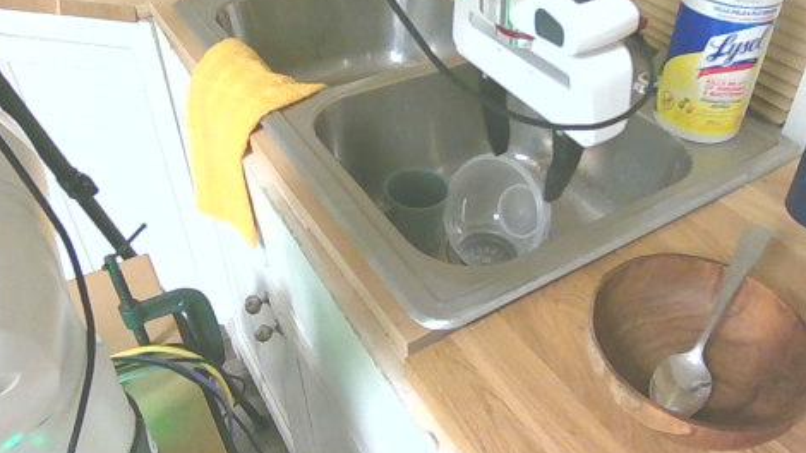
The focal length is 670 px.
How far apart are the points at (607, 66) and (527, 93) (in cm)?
9.2
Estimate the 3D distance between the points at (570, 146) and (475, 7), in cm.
14.7
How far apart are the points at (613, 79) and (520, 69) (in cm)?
9.3
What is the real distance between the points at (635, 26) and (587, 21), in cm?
4.4
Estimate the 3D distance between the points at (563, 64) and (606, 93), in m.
0.042
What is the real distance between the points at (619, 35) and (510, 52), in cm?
10.8
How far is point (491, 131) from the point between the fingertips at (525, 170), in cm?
5.1
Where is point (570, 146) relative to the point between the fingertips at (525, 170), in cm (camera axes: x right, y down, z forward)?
2.5, -2.1, -8.1
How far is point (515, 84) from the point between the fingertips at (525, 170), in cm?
10.4
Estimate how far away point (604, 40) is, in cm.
47.8
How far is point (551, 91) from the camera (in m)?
0.535
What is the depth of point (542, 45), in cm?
50.6
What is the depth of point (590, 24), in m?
0.470
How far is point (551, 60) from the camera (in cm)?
52.6
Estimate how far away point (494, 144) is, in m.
0.667
